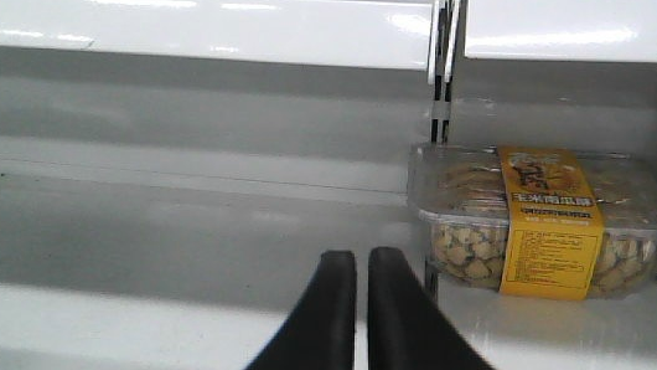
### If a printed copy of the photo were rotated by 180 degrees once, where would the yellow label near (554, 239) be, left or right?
Left

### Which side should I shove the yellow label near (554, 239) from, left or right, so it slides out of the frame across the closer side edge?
Left

